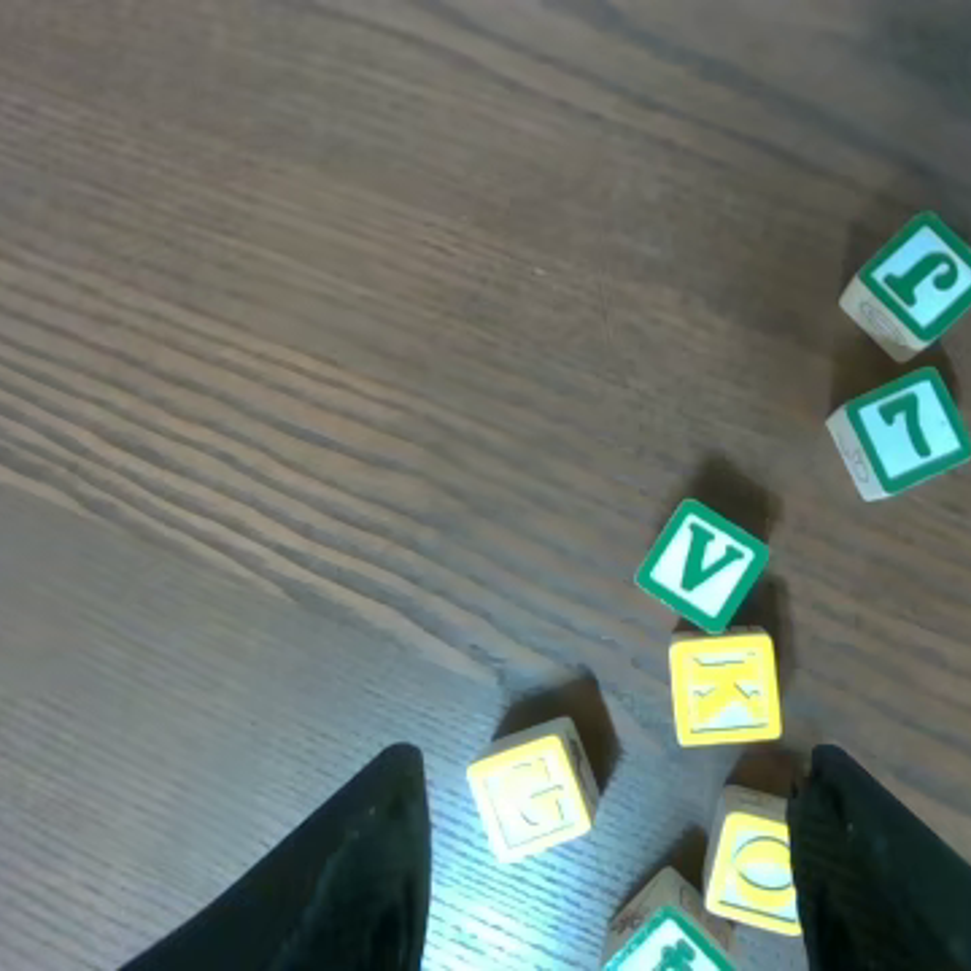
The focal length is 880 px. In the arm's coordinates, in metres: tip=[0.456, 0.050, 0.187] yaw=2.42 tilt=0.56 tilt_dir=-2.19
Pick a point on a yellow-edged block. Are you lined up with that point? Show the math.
Yellow-edged block: at (718, 664)
Where the gripper would land: (636, 650)
Error right in the image: about 0.025 m
Error up in the image: about -0.001 m
Image right, in the arm's axes = (cos(yaw), sin(yaw)) = (cos(2.42), sin(2.42)) = (-0.751, 0.661)
Image up, in the arm's axes = (-sin(yaw), cos(yaw)) = (-0.661, -0.751)
Move = error right * image right + error up * image up = 0.025 * (-0.751, 0.661) + (-0.001) * (-0.661, -0.751) = (-0.018, 0.017) m
Goal = tip + move = (0.456, 0.050) + (-0.018, 0.017) = (0.438, 0.067) m
Length of the move = sqrt((-0.018)^2 + 0.017^2) = 0.025 m
Lined up (within 0.02 m)? 0.025 >= 0.02, so no
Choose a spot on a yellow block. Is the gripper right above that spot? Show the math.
Yellow block: at (748, 864)
Where the gripper would land: (636, 650)
Error right in the image: about 0.034 m
Error up in the image: about -0.058 m
Image right, in the arm's axes = (cos(yaw), sin(yaw)) = (cos(2.42), sin(2.42)) = (-0.751, 0.661)
Image up, in the arm's axes = (-sin(yaw), cos(yaw)) = (-0.661, -0.751)
Move = error right * image right + error up * image up = 0.034 * (-0.751, 0.661) + (-0.058) * (-0.661, -0.751) = (0.013, 0.066) m
Goal = tip + move = (0.456, 0.050) + (0.013, 0.066) = (0.469, 0.116) m
Length of the move = sqrt(0.013^2 + 0.066^2) = 0.067 m
Lined up (within 0.02 m)? 0.067 >= 0.02, so no
